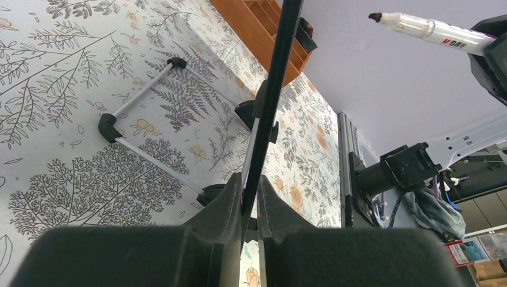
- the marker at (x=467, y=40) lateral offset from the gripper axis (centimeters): right: 12
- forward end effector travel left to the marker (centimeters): 5
